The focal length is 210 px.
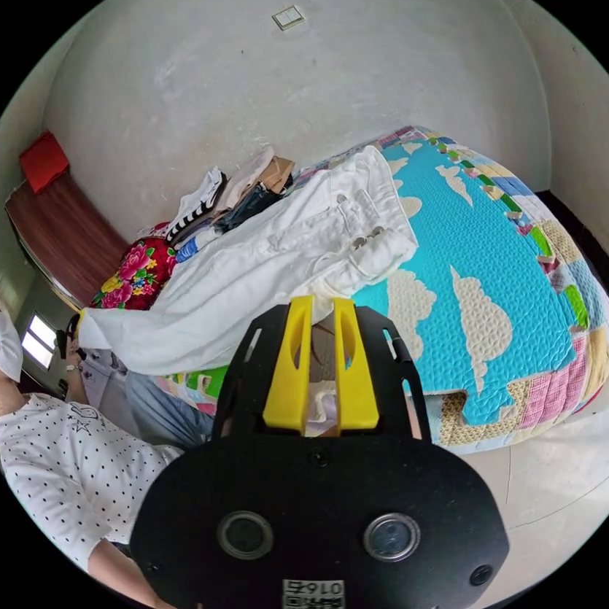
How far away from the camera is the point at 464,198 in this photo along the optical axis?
0.288 metres

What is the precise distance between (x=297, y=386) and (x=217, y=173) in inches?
57.64

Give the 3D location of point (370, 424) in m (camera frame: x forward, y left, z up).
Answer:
(0.058, -0.020, -0.039)

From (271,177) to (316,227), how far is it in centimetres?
56.3

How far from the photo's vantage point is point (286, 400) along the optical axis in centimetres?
6.7

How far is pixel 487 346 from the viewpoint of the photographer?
0.171 m

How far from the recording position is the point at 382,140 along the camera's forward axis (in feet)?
2.569

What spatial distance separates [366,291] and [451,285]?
0.127 metres

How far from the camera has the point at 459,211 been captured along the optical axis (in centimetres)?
28.3

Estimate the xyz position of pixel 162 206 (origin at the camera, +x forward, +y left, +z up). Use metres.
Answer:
(1.350, 1.175, 0.784)

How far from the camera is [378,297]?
0.293 m

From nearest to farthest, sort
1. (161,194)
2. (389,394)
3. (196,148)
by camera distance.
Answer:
(389,394) → (196,148) → (161,194)

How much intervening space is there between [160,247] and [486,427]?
1777mm

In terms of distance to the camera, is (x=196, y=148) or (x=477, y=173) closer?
(x=477, y=173)

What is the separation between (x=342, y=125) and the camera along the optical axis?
855 mm

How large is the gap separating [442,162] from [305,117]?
855 mm

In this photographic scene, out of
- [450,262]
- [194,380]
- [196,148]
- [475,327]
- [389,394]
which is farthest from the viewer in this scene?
[196,148]

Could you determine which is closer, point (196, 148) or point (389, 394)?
point (389, 394)

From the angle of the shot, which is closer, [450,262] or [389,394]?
[389,394]

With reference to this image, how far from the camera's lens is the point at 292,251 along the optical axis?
47.5cm

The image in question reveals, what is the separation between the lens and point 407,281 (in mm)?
279

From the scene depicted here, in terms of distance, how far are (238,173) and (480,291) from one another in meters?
1.289

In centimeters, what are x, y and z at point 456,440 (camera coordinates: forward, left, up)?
(18.1, -18.6, -17.4)
